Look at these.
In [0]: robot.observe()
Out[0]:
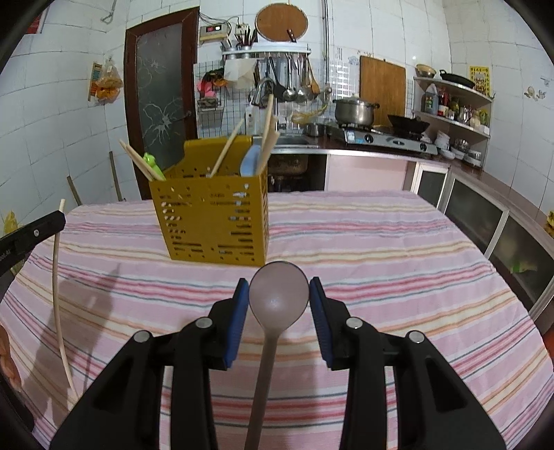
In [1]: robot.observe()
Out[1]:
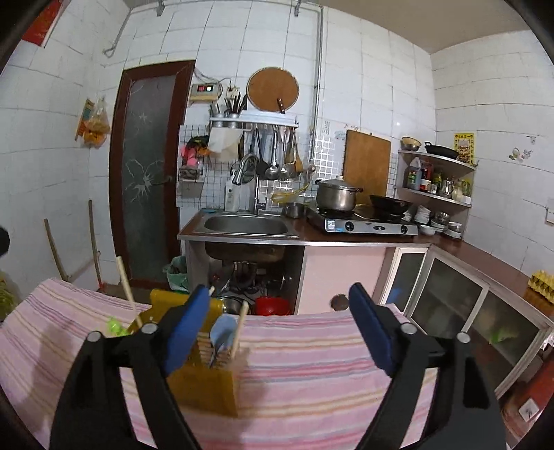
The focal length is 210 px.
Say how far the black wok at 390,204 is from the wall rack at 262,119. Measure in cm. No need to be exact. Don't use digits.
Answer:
one hundred one centimetres
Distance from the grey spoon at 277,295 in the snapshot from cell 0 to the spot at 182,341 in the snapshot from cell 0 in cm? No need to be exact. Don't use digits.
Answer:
six centimetres
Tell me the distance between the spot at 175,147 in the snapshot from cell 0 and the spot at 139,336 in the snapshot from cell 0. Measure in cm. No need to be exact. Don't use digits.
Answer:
one hundred seventy-two centimetres
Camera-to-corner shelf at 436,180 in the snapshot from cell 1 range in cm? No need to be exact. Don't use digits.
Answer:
one hundred forty-four centimetres
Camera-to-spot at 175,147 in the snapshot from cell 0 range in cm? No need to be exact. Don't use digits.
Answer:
one hundred forty-six centimetres
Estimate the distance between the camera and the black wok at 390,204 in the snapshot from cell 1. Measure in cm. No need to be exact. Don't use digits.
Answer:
one hundred twenty-four centimetres
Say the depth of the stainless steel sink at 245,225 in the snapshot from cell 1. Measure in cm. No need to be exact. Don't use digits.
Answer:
one hundred nineteen centimetres
